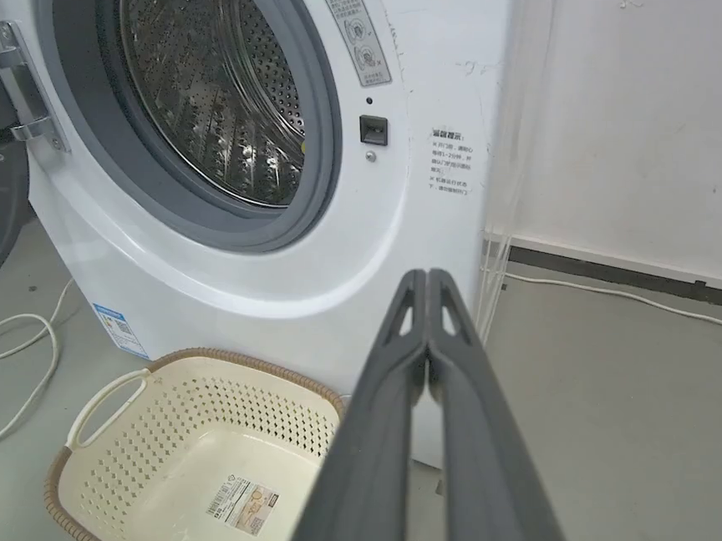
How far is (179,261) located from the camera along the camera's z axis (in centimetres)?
55.6

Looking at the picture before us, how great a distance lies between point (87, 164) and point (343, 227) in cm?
34.5

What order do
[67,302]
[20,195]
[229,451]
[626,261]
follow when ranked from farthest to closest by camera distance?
[67,302]
[626,261]
[229,451]
[20,195]

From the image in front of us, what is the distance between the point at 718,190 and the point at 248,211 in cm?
79.0

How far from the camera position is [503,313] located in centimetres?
81.0

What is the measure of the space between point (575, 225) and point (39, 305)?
114.9 cm

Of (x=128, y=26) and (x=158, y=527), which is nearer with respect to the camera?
(x=128, y=26)

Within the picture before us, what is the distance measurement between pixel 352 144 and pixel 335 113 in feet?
0.087

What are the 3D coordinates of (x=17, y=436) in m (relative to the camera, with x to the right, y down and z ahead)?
(-0.540, 0.262, 0.703)

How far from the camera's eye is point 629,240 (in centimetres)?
76.6

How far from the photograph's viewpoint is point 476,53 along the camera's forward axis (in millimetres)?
237

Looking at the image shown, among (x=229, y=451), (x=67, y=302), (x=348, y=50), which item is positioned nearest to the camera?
(x=348, y=50)

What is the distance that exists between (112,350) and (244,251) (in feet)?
1.633

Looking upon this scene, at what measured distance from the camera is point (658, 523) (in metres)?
0.492

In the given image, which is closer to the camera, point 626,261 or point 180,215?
point 180,215

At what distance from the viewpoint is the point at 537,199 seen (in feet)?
2.649

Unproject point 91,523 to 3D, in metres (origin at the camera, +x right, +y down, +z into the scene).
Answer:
(-0.289, 0.273, 0.475)

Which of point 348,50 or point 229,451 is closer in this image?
point 348,50

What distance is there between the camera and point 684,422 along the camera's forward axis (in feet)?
1.932

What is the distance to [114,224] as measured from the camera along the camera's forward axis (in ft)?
1.864

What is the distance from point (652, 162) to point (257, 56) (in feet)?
2.212

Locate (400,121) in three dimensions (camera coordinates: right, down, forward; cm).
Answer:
(3.0, -11.3, 30.5)

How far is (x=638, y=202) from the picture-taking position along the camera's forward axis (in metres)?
0.716
